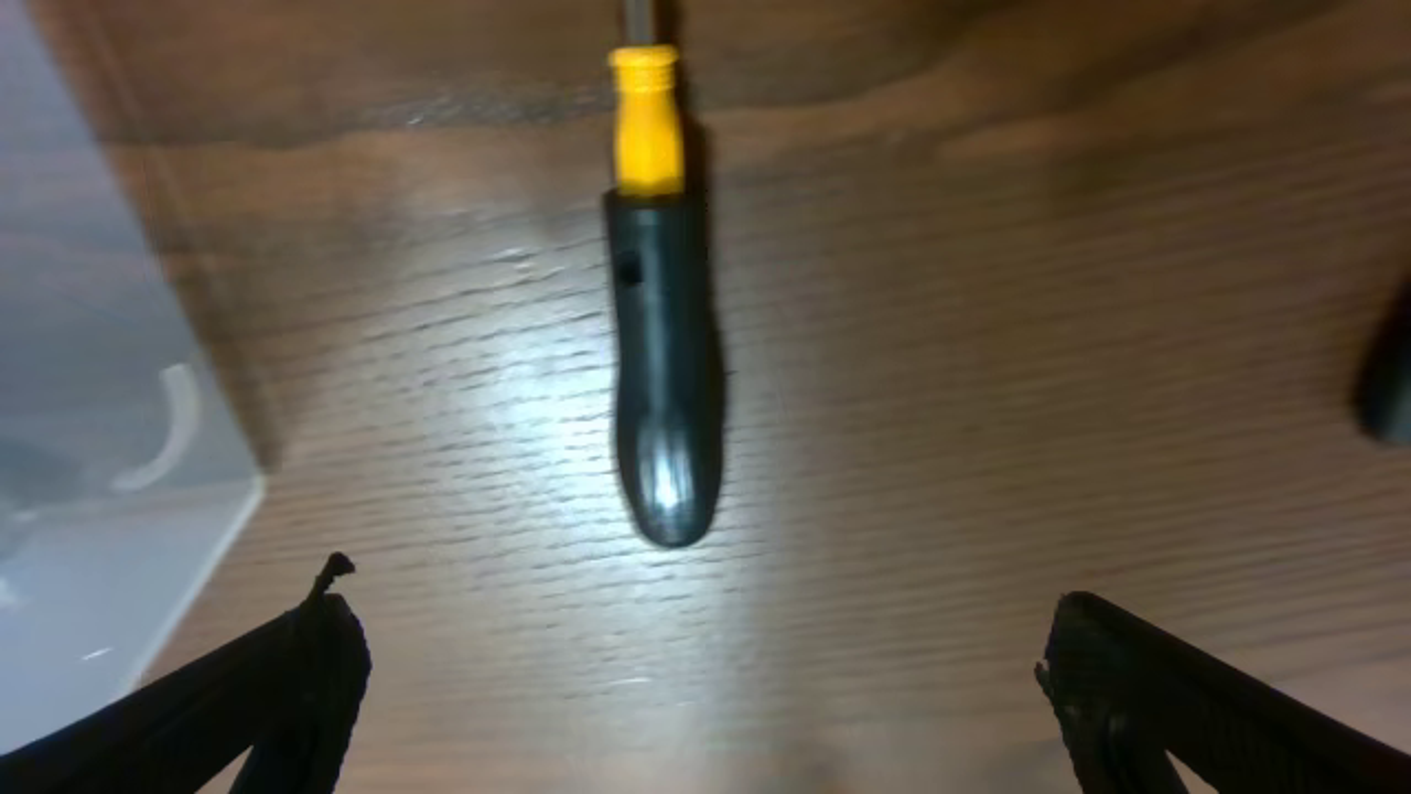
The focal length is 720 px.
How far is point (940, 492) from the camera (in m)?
0.171
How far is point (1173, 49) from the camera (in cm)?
12.4
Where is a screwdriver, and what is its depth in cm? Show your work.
Position in the image: (669, 422)
Edges: (612, 275), (707, 271)
Size in the image = √((707 - 612)² + (275 - 271)²) = 95 px
Real size ≈ 1.7 cm
Distance from the camera = focal length × real size / size in the image = 720 × 1.7 / 95 = 12.9 cm
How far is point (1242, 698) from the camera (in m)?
0.066
